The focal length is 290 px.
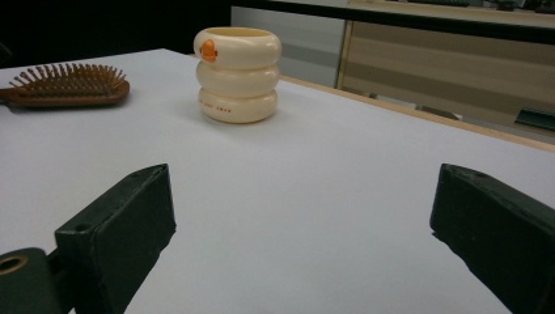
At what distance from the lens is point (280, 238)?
194 millimetres

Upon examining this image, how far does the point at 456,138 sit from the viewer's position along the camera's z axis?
1.158ft

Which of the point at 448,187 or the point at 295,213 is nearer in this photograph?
the point at 448,187

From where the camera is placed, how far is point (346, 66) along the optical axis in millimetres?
1502

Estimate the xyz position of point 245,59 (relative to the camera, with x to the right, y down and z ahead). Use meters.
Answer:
(-0.034, -0.105, 0.306)

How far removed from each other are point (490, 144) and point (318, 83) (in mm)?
1306

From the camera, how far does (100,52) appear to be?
131.3 cm

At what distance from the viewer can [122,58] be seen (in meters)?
0.59

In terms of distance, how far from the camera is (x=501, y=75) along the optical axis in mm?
1142

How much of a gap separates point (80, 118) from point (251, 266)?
11.52 inches

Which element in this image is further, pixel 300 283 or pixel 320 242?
pixel 320 242

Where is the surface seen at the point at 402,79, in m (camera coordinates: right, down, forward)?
(0.608, -0.375, 1.371)

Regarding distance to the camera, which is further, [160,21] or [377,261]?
[160,21]

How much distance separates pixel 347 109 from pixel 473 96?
112.5cm

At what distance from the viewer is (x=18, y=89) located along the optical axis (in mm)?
343

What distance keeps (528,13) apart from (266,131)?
1319 millimetres

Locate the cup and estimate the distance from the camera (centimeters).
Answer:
[237,73], 31.5 centimeters

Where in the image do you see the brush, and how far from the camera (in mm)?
[70, 84], 365 mm

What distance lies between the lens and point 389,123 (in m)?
0.38
